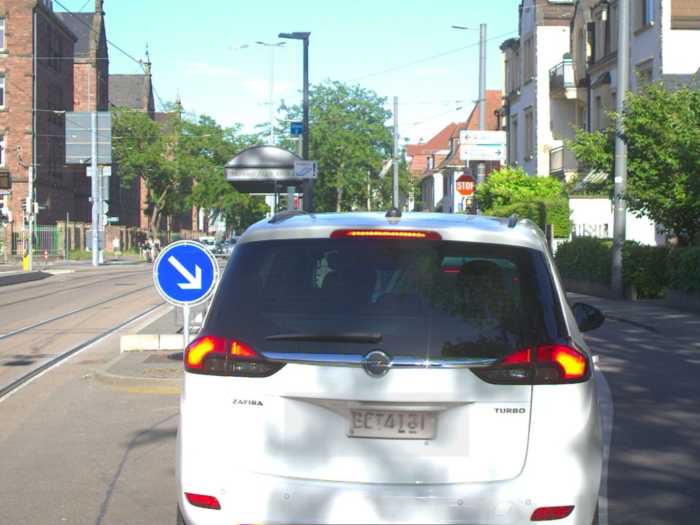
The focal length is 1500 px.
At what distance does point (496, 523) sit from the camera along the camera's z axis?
5.71 metres

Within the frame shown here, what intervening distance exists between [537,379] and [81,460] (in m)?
5.09

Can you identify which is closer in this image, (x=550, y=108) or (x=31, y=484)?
(x=31, y=484)

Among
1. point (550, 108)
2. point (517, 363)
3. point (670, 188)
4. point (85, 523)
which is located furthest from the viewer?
point (550, 108)

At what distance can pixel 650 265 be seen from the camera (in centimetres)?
3401

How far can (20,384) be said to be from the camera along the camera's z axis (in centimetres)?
1547

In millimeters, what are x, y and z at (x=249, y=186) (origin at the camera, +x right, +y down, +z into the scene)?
(-2374, -1783, 35499)

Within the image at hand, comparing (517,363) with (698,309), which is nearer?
(517,363)

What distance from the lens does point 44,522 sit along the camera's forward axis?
8.11m

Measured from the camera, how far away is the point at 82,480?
365 inches

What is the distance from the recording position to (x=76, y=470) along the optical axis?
986cm

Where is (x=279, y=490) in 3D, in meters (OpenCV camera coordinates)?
(-0.28, 0.89, 5.91)

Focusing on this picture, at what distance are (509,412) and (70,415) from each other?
299 inches

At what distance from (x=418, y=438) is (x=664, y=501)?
3716 millimetres

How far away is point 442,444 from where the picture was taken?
590 centimetres

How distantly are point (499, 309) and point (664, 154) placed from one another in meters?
29.7

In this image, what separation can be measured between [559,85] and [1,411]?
55.7 meters

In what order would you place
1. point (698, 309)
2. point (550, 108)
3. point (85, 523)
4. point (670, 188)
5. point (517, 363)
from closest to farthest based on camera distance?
point (517, 363)
point (85, 523)
point (698, 309)
point (670, 188)
point (550, 108)

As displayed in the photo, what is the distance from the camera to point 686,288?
100 feet

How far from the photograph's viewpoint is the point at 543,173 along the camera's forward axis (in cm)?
6868

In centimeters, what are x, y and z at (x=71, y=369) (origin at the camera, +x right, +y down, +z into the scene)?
(-314, 120, 1700)

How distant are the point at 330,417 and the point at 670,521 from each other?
3.26m

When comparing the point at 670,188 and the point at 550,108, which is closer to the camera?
the point at 670,188
